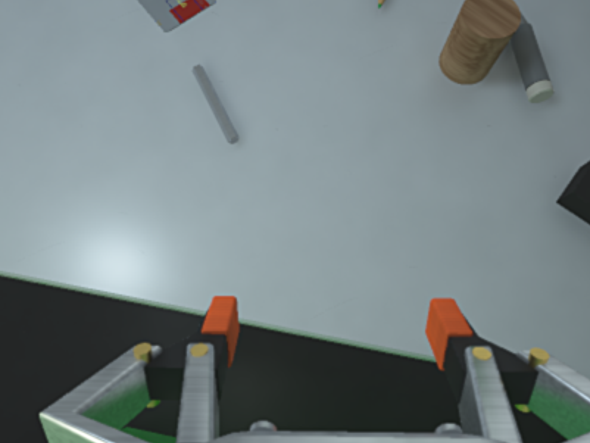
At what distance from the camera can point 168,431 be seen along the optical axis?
1.096 metres

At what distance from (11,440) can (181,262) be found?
1.157 metres

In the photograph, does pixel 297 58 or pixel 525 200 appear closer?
pixel 525 200

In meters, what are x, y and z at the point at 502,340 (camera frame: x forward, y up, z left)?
(0.286, -0.081, -0.141)

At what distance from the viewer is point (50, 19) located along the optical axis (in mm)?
375

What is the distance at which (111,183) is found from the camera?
32.7cm

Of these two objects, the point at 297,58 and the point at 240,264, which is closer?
the point at 240,264

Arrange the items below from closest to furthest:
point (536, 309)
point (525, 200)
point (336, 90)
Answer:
point (536, 309)
point (525, 200)
point (336, 90)

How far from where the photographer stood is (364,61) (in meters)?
0.356

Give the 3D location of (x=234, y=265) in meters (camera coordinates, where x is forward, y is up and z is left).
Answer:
(0.305, -0.032, 0.043)

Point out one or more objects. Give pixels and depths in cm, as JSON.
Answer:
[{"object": "cylinder", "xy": [478, 36], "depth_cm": 30.0}, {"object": "marker", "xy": [531, 64], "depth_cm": 33.3}]

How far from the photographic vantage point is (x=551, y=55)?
0.355 meters

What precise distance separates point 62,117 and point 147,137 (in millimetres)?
72

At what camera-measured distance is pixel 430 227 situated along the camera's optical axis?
31.1 centimetres

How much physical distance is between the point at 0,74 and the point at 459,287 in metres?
0.400

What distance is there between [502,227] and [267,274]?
175 mm

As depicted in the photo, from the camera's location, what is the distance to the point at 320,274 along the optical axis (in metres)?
0.302

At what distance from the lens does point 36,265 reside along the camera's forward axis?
0.308 metres
